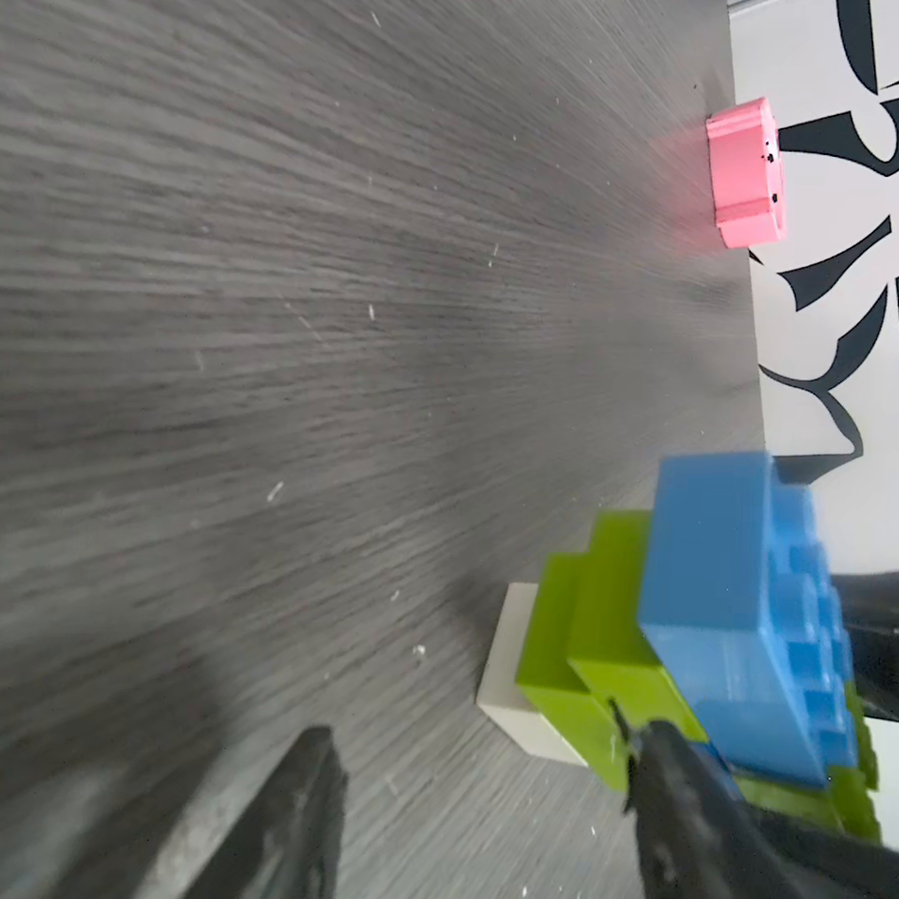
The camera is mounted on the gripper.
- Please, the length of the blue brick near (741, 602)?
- About 2.4 inches, I think.
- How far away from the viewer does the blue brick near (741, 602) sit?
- 3.7 inches or so.
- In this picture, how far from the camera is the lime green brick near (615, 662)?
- Roughly 4.4 inches from the viewpoint.
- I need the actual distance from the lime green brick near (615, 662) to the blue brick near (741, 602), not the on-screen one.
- 1.1 inches or so.
